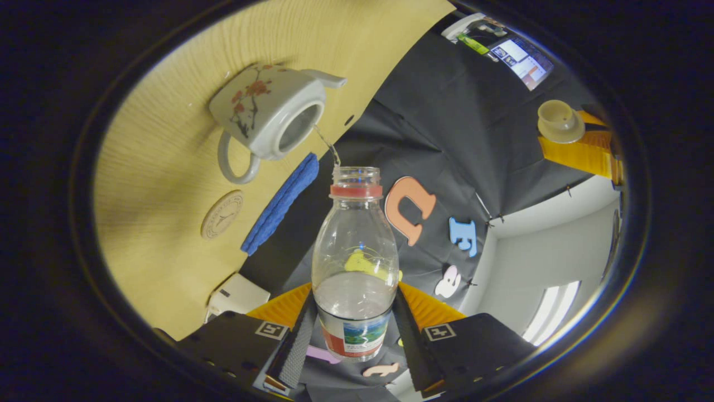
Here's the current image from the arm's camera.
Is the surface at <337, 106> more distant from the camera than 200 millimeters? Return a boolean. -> true
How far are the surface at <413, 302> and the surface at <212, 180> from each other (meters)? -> 0.232 meters
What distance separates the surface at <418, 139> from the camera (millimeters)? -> 1002 millimeters
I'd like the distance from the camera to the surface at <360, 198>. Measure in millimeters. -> 108 millimeters
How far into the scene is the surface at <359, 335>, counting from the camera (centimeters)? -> 9.9 centimeters
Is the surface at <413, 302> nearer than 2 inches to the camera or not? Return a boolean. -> false
